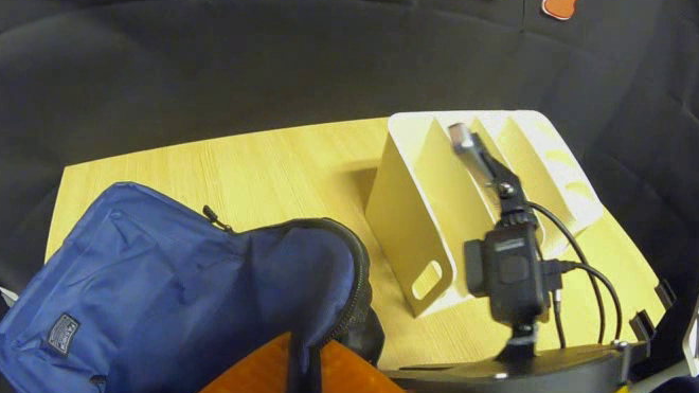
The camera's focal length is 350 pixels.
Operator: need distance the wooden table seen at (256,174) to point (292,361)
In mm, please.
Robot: 484 millimetres
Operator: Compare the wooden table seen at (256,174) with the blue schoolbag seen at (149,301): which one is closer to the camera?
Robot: the blue schoolbag
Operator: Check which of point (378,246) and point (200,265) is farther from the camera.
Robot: point (378,246)
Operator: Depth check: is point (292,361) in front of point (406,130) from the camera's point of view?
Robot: yes
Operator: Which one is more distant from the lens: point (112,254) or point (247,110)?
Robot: point (247,110)
